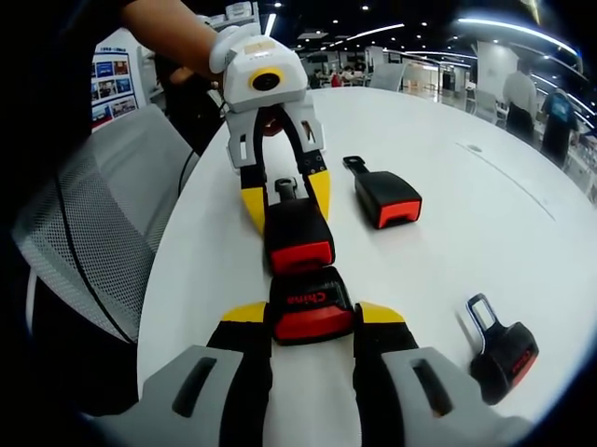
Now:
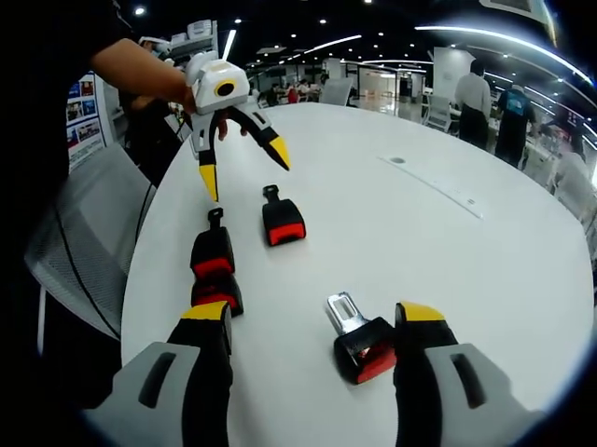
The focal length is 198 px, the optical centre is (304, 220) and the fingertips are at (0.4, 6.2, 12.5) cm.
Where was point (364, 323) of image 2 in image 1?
[505, 332]
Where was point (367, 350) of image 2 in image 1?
[517, 363]
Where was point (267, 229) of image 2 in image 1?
[375, 206]
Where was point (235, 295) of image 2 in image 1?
[344, 291]
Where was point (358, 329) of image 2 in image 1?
[503, 339]
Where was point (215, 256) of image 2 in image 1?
[306, 241]
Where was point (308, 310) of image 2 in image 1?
[438, 313]
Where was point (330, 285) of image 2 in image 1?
[457, 283]
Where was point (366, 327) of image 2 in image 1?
[510, 336]
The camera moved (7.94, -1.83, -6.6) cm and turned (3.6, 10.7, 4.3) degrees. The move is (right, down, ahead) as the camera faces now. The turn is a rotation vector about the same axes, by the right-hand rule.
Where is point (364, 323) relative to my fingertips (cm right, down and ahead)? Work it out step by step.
In image 1: (505, 332)
Lens distortion: too large to triangulate
Depth ≈ 15.9 cm
Right of the camera ≈ 5.5 cm
Down from the camera ≈ 9.6 cm
Offset = (right, down, depth) − fingertips = (5.5, 9.6, 15.9) − (0.4, 6.2, 12.5) = (5.1, 3.4, 3.4) cm
Would the fingertips close on that exact spot? no
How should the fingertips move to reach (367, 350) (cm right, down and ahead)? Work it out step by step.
In image 1: (517, 363)
Lens distortion: too large to triangulate
Depth ≈ 12.2 cm
Right of the camera ≈ 4.8 cm
Down from the camera ≈ 10.0 cm
Offset = (right, down, depth) − fingertips = (4.8, 10.0, 12.2) − (0.4, 6.2, 12.5) = (4.4, 3.8, -0.3) cm
Would the fingertips close on that exact spot? no
